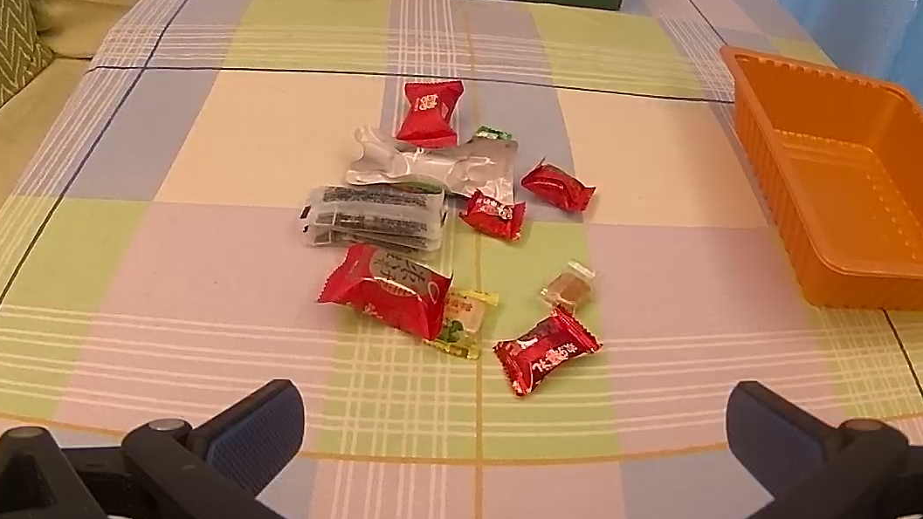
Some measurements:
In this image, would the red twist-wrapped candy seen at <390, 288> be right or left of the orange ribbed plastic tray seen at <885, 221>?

Left

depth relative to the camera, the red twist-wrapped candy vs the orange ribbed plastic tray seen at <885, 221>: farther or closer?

Closer

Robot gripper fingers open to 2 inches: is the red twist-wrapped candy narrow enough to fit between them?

Yes

